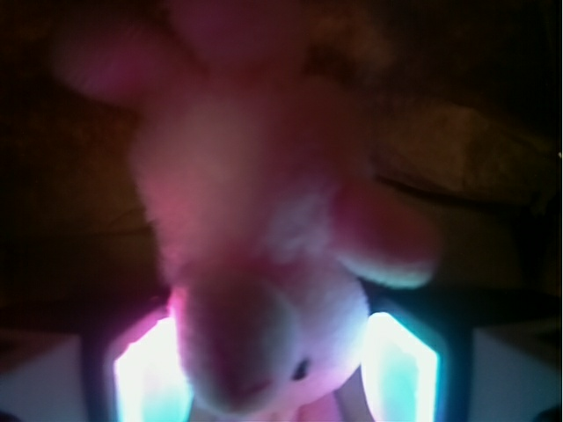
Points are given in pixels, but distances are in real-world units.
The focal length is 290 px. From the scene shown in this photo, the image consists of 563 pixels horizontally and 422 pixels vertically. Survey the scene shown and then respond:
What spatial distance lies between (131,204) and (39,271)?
3.3 cm

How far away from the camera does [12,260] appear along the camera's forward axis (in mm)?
72

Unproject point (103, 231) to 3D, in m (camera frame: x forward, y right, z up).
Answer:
(0.071, -0.041, -0.004)

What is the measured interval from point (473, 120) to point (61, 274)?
0.341 ft

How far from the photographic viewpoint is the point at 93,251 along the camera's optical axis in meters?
0.073

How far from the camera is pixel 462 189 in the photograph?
0.064m

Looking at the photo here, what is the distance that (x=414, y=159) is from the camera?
0.063m

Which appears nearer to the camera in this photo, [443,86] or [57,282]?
[443,86]

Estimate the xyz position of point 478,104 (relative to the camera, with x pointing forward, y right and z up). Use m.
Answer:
(0.053, 0.041, 0.022)

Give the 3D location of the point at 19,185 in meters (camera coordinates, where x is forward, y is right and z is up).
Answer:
(0.064, -0.058, 0.007)

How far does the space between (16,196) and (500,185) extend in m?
0.112

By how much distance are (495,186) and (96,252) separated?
3.79 inches

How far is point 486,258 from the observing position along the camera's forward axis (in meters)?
0.071

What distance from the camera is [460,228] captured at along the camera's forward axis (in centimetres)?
7.1

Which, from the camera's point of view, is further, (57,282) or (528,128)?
(57,282)

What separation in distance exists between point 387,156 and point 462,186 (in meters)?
0.019

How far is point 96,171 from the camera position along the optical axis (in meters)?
0.065

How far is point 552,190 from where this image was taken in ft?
0.184

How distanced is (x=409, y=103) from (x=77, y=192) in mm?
76

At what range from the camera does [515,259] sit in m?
0.070
